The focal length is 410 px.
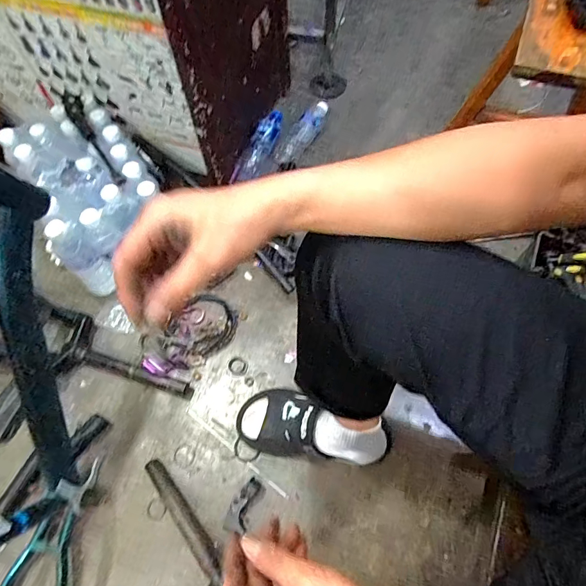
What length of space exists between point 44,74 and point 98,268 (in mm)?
473

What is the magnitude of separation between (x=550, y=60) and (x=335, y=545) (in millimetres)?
822

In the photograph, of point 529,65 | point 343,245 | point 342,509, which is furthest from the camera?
point 342,509

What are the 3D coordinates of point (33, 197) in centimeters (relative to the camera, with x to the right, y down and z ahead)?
(-34.8, -12.8, 55.1)

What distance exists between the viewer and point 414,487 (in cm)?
72.8

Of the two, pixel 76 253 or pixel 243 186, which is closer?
pixel 243 186

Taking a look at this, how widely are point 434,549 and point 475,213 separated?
0.61 metres

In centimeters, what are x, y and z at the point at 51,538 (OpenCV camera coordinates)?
(-41.2, 41.8, 69.1)

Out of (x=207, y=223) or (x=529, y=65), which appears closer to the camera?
(x=207, y=223)

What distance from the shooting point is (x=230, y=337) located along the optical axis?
86.3cm

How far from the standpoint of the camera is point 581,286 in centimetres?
71.7

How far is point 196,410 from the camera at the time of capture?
2.640 feet

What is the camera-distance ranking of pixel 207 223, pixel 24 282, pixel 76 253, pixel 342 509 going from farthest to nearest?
pixel 76 253 → pixel 342 509 → pixel 24 282 → pixel 207 223

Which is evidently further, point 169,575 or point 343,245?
point 169,575

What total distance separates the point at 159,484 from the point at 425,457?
481 mm

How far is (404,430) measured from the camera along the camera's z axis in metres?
0.76

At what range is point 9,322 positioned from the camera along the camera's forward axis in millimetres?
549

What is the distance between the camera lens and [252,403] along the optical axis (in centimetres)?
77.8

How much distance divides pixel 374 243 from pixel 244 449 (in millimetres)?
552

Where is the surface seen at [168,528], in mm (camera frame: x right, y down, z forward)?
(-219, 414, 716)

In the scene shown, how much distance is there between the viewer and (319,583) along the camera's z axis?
316 millimetres

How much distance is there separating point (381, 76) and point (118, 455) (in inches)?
48.59

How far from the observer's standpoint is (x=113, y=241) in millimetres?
810
